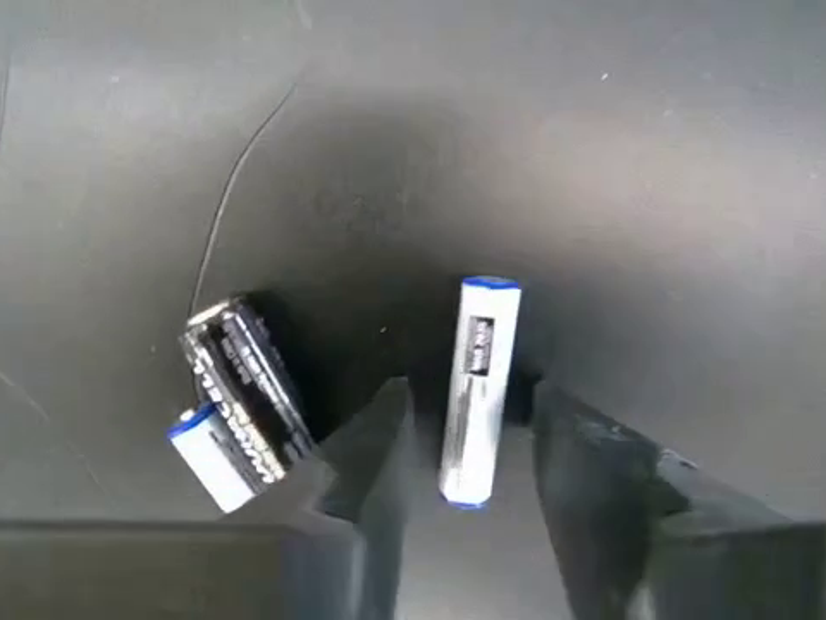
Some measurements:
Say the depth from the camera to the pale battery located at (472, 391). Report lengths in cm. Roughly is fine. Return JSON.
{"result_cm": 10}
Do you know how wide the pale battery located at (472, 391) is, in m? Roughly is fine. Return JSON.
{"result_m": 0.01}
